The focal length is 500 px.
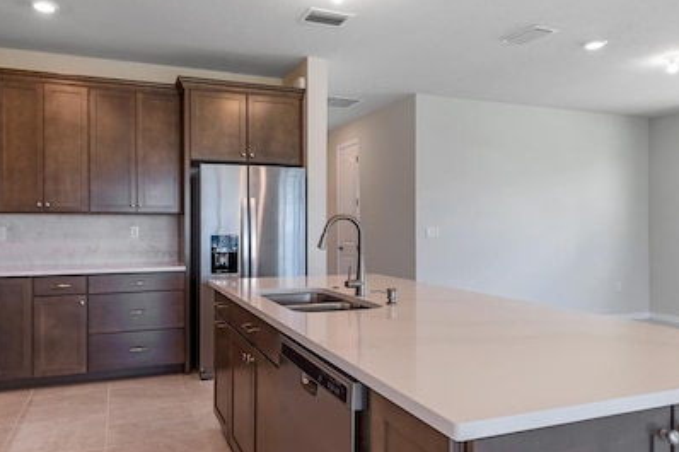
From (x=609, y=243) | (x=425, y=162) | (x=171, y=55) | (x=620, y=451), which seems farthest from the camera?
(x=609, y=243)

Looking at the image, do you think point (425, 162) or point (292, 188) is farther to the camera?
point (425, 162)

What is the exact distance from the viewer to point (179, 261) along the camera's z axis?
431 cm

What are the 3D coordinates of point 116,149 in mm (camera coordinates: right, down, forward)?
(-1833, -631, 3925)

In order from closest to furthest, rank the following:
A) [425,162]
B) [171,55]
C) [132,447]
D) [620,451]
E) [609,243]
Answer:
1. [620,451]
2. [132,447]
3. [171,55]
4. [425,162]
5. [609,243]

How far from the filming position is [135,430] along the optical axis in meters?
2.88

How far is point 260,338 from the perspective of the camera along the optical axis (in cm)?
201

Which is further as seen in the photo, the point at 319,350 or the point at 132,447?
the point at 132,447

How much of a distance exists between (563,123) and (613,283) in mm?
2216

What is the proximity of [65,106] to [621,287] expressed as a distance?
6931 millimetres

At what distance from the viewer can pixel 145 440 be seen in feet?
9.04

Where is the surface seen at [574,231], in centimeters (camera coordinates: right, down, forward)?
(295, 6, 665)

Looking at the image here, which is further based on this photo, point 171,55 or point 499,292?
point 499,292

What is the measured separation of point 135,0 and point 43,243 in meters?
2.18

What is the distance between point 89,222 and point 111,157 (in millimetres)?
650

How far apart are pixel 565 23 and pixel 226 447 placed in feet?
11.9

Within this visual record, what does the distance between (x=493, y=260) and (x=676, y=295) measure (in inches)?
104

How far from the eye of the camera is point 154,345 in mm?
3864

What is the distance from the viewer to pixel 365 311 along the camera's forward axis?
1989 mm

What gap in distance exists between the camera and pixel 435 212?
5787mm

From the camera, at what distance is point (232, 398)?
249cm

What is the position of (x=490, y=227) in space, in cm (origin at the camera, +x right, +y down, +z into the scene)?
(176, 2, 611)

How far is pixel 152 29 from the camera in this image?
3538mm
